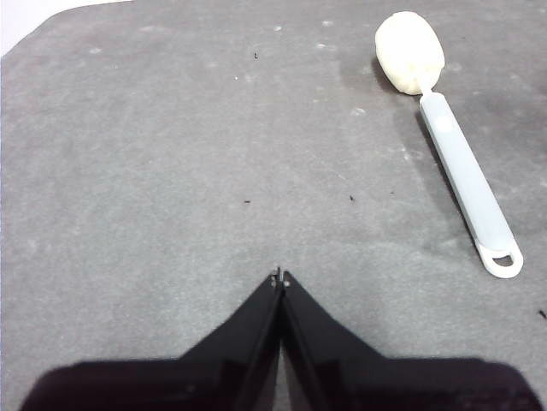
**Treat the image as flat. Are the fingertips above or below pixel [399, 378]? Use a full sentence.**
The fingertips appear above pixel [399, 378] in the image.

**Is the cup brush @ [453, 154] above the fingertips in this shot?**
Yes.

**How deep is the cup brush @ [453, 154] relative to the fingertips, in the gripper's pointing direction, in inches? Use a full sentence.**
Only counting the approach direction, the cup brush @ [453, 154] is forward of the fingertip plane by 5.6 in.

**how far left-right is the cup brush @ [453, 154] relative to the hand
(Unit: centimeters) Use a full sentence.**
I need to move sideways to line up with the cup brush @ [453, 154], and the move is 11.7 cm right.

